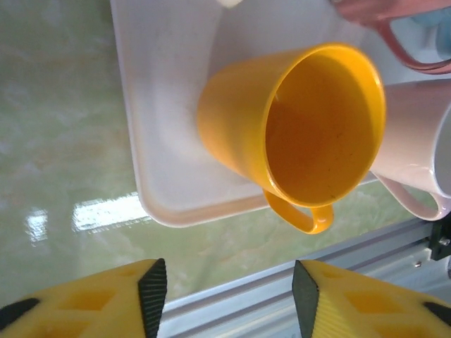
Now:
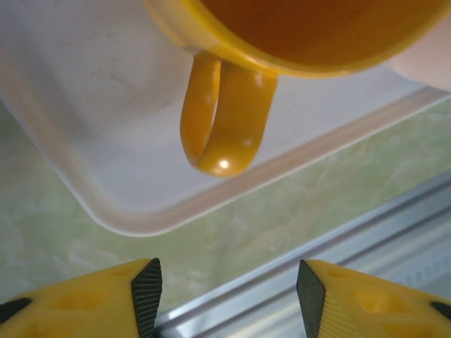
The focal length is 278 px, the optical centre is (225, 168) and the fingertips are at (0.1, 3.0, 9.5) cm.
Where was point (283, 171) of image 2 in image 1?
[268, 203]
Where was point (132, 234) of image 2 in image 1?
[159, 223]
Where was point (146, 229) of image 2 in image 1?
[167, 222]
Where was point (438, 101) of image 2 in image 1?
[365, 183]
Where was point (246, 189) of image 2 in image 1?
[244, 209]
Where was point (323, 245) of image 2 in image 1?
[281, 272]
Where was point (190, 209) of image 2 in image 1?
[202, 215]
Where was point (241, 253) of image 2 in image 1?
[221, 265]
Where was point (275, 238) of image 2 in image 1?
[249, 258]
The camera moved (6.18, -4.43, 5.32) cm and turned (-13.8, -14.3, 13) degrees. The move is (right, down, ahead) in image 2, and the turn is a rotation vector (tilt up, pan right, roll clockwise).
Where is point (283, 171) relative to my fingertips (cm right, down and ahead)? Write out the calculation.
Match in image 1: (268, 203)
Lens distortion: small
Without the rotation = (268, 203) rotated by (13.8, 14.3, -13) degrees = (343, 116)
Shift in x = 343 - 283 = 60 px
Pixels from centre = 343 - 225 = 118 px
Depth = (focal length * move right - pixels from centre * move ahead) / shift = (278 * 6.18 - 118 * 5.32) / 60 = (1718.04 - 627.76) / 60 = 1090.28 / 60 = 18.2 cm
Right of the camera = (x - centre x) * depth / focal length = (283 - 225) * 18.2 / 278 = 3.8 cm
Down from the camera = (y - centre y) * depth / focal length = (171 - 168) * 18.2 / 278 = 0.2 cm
Offset = (right, down, depth) - fingertips = (3.8, 0.2, 18.2) - (0.1, 3.0, 9.5) = (3.7, -2.8, 8.7) cm
Between the fingers? no
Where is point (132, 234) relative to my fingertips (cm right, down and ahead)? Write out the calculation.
Match in image 1: (159, 223)
Lens distortion: small
Without the rotation = (159, 223) rotated by (13.8, 14.3, -13) degrees = (236, 160)
Shift in x = 236 - 132 = 104 px
Pixels from centre = 236 - 225 = 11 px
Depth = (focal length * move right - pixels from centre * move ahead) / shift = (278 * 6.18 - 11 * 5.32) / 104 = (1718.04 - 58.52) / 104 = 1659.52 / 104 = 16.0 cm
Right of the camera = (x - centre x) * depth / focal length = (132 - 225) * 16.0 / 278 = -5.4 cm
Down from the camera = (y - centre y) * depth / focal length = (234 - 168) * 16.0 / 278 = 3.8 cm
Offset = (right, down, depth) - fingertips = (-5.4, 3.8, 16.0) - (0.1, 3.0, 9.5) = (-5.5, 0.8, 6.5) cm
Between the fingers? no
